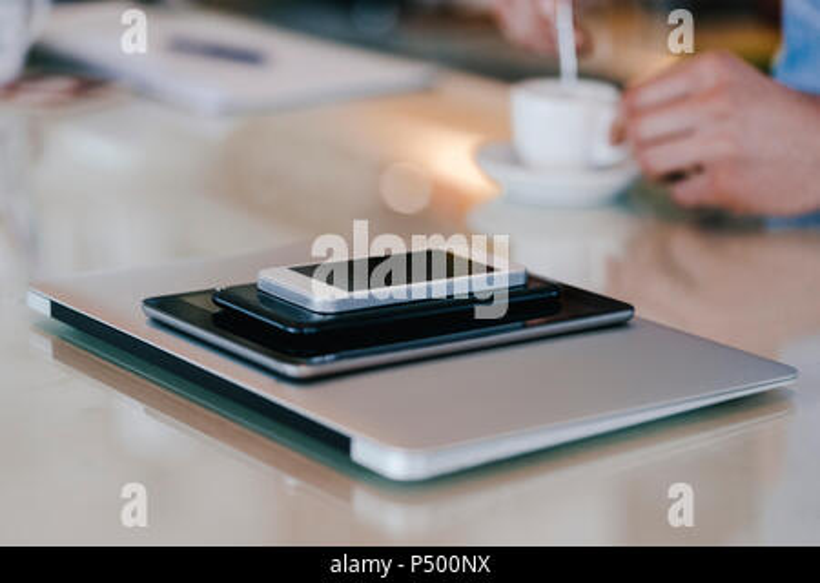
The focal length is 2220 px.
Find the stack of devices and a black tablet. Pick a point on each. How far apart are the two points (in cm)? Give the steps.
Stack of devices: pixel (399, 332), depth ≈ 108.7 cm
Black tablet: pixel (376, 339), depth ≈ 107.4 cm
Difference in the image plane ≈ 1.2 cm
Depth difference = 108.7 - 107.4 = 1.3 cm
Straight-line distance = √(difference in the image plane² + depth difference²) = √(1.2² + 1.3²) = 1.8 cm
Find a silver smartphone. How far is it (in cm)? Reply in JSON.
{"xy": [389, 279], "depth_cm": 112.4}
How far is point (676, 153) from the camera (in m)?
1.538
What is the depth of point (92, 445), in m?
1.042
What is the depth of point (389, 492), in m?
0.998
